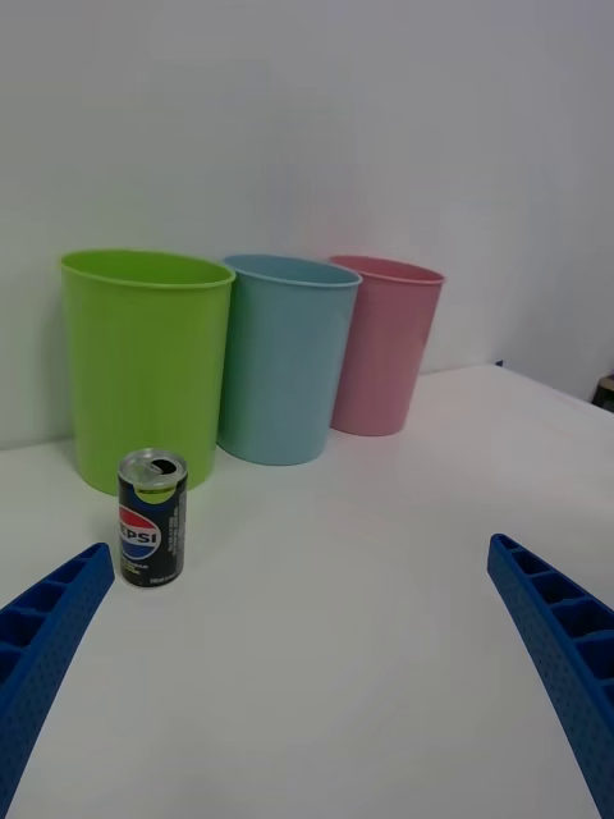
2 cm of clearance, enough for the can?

nope

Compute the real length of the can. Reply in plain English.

It measures roughly 11.1 cm.

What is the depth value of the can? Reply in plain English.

Maybe 37.9 cm.

